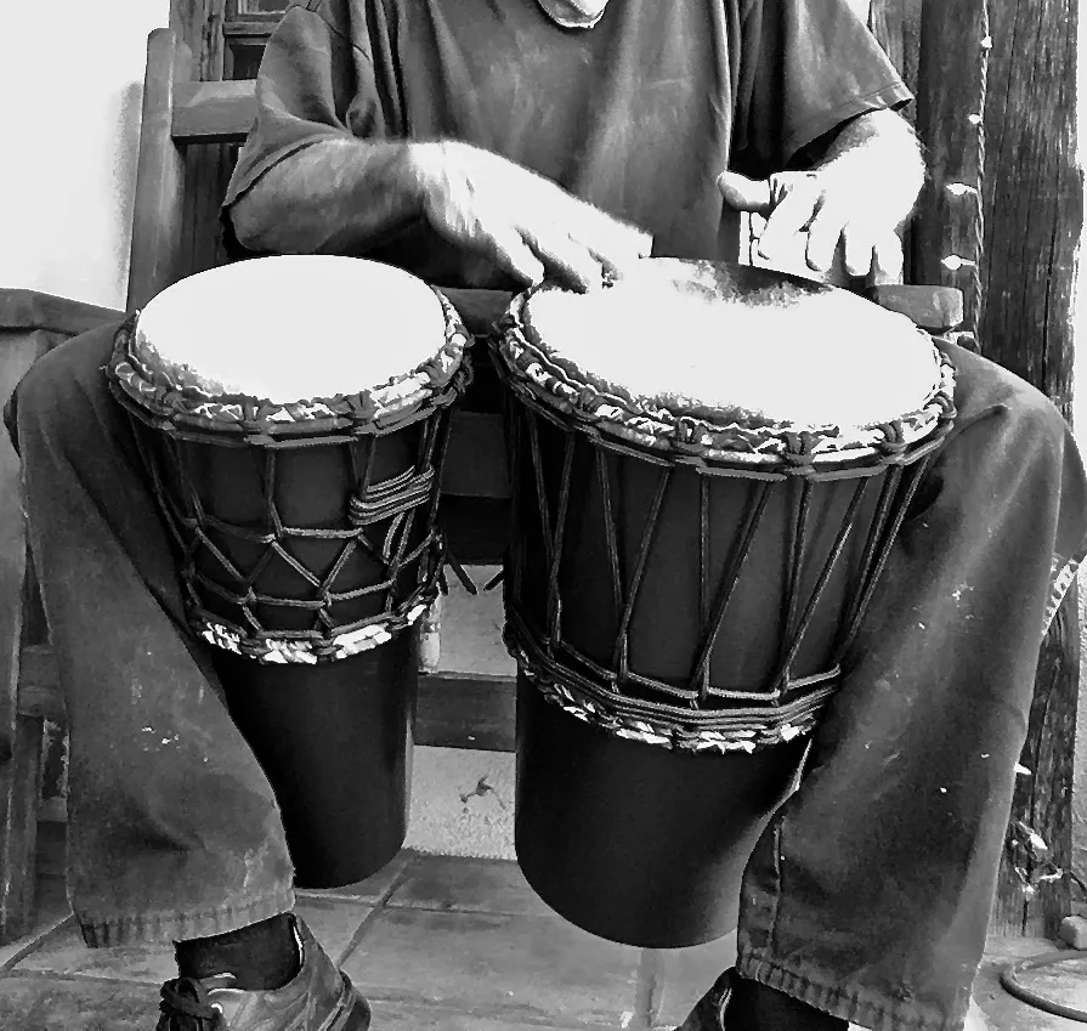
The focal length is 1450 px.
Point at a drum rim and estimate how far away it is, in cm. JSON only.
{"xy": [701, 428], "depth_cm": 83.8}
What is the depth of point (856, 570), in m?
0.919
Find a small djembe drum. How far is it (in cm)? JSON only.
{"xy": [690, 566], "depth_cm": 88.8}
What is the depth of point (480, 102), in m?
1.194
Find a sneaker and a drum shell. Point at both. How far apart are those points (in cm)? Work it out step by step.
Sneaker: at (267, 1007), depth: about 97.1 cm
Drum shell: at (637, 792), depth: about 92.5 cm
Gap in the image plane: about 28.8 cm
Depth gap = 97.1 - 92.5 = 4.6 cm
Distance = sqrt(gap in the image plane^2 + depth gap^2) = sqrt(28.8^2 + 4.6^2) = 29.2 cm
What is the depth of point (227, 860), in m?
0.905
